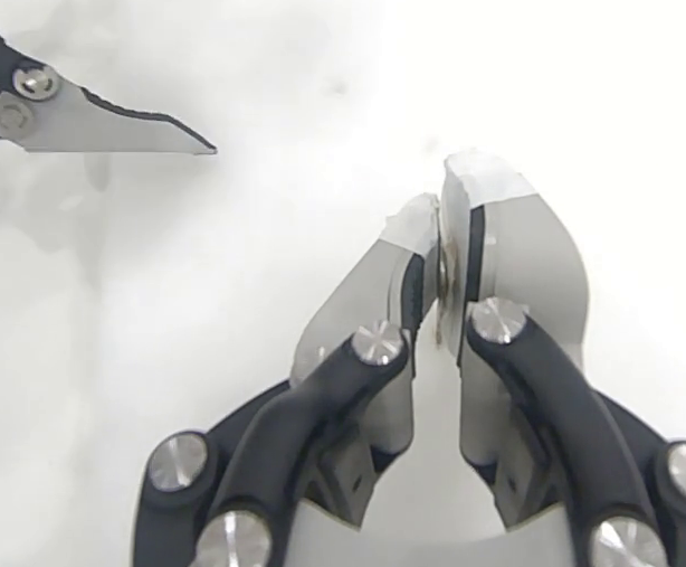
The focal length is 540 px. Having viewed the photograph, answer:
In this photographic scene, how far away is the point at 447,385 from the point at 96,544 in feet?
0.374

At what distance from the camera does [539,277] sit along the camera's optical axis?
0.307 feet

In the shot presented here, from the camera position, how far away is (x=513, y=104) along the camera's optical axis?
7.38 inches

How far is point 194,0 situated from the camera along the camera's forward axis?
20.9cm

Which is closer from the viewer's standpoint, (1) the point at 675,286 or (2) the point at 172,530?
(2) the point at 172,530

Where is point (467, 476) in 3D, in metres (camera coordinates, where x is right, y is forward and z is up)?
(0.039, 0.167, -0.057)

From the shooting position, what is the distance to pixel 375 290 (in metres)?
0.100

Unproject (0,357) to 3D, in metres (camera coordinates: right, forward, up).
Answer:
(-0.109, 0.190, -0.023)

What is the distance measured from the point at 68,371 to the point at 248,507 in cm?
13.7

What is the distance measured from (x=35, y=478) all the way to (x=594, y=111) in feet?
0.734

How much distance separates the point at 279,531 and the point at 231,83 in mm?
171

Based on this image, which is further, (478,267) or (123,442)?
(123,442)

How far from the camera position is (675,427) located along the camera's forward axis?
0.163m

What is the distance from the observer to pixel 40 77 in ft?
0.438

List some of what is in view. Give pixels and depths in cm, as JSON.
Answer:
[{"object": "thin key", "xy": [441, 267], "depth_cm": 11.4}]

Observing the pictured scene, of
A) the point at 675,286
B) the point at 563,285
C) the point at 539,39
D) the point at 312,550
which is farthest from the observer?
the point at 539,39

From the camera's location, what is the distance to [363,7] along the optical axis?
7.93 inches

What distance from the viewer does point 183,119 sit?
199 millimetres
